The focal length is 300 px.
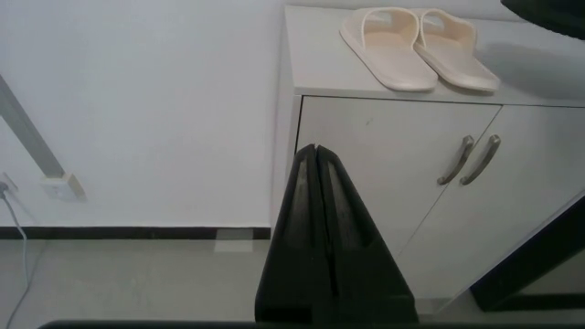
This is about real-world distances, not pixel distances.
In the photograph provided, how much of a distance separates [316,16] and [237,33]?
136mm

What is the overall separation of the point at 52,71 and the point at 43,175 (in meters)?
0.264

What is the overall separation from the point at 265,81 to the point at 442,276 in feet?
1.715

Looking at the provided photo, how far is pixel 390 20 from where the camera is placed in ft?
1.116

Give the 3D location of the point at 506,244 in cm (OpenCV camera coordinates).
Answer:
(37.7, 13.7, 51.9)

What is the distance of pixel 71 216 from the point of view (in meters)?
0.747

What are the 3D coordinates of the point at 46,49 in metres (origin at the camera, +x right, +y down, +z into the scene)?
(-0.391, -0.185, 0.473)

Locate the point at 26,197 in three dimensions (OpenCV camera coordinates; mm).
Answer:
(-621, 74, 693)

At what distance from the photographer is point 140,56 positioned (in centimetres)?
48.9

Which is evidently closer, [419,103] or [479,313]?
[419,103]

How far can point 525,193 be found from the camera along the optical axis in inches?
16.45

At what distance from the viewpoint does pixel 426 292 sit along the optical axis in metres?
0.666

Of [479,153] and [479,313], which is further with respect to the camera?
[479,313]

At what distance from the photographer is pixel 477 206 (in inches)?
17.04

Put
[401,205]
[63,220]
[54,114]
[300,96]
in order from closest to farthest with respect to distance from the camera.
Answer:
[300,96]
[401,205]
[54,114]
[63,220]

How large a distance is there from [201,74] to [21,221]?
0.651 meters

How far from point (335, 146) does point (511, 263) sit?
635 millimetres

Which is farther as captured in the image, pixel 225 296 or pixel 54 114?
pixel 225 296

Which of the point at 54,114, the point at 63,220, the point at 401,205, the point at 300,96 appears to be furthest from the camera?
the point at 63,220

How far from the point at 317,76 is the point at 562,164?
348 millimetres

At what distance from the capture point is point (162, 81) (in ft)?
1.706

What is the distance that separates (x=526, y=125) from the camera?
0.332 meters

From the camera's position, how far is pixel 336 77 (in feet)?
0.953
